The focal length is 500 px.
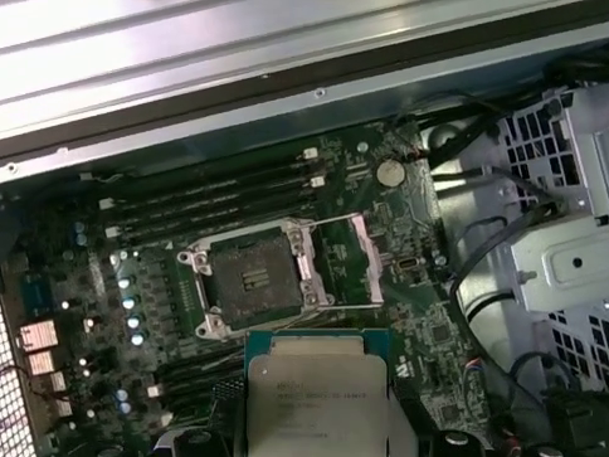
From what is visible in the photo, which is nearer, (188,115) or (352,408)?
(352,408)

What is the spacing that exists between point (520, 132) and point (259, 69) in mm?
198

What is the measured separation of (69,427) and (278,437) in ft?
0.851

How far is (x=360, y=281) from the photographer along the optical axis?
370 millimetres

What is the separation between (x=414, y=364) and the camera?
0.374 m

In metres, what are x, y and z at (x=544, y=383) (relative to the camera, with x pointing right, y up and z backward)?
(0.184, -0.119, -0.394)

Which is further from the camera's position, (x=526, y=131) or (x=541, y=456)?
(x=526, y=131)

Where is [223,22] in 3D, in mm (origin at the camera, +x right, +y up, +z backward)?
(-64, 162, -382)

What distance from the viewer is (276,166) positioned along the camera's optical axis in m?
0.362

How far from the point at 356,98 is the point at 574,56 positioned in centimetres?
16.2

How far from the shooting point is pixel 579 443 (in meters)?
0.302

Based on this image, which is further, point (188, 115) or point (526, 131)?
point (526, 131)

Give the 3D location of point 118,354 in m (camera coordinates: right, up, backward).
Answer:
(-0.135, -0.091, -0.361)

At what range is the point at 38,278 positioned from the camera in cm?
35.5

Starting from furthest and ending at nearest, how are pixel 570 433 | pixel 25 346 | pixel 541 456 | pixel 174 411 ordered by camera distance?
pixel 174 411 → pixel 25 346 → pixel 570 433 → pixel 541 456

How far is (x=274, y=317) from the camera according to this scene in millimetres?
364

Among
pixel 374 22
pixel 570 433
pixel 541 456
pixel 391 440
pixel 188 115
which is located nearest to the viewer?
pixel 541 456

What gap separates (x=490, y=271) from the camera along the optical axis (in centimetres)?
38.8

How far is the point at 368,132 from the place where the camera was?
0.368 meters

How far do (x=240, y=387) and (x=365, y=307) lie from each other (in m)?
0.229

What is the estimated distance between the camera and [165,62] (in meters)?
0.380

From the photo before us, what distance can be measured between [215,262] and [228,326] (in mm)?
47

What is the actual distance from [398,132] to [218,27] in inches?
6.41
